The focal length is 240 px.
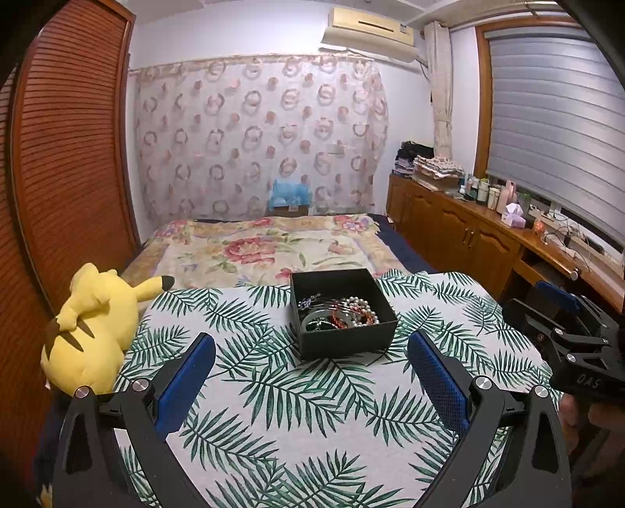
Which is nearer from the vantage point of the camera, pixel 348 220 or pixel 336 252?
pixel 336 252

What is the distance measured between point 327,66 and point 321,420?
2343 millimetres

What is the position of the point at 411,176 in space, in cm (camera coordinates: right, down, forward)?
(88.6, -80.1, 192.1)

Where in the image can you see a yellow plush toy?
(94,332)

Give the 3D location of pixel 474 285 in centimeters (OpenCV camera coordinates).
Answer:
(36.9, 4.4, 45.5)

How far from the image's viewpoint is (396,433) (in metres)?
0.21

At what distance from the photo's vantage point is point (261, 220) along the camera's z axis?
1477 millimetres

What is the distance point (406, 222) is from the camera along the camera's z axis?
2014 mm

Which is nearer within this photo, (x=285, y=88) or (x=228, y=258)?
(x=228, y=258)

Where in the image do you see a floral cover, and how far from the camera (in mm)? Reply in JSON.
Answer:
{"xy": [266, 250], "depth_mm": 1175}

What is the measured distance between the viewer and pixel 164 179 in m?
1.78

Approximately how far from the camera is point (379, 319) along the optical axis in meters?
0.34

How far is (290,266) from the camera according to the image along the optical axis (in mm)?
1050

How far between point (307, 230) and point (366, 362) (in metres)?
1.14

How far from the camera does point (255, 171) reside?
195.6 cm

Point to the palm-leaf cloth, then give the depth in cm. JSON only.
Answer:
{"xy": [274, 410], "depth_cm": 23.6}

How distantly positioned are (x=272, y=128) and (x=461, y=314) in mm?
1999

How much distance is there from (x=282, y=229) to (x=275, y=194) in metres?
0.81

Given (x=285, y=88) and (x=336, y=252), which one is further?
(x=285, y=88)

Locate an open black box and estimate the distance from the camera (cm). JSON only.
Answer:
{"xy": [344, 340], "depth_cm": 28.8}

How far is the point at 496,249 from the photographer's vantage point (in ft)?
3.52
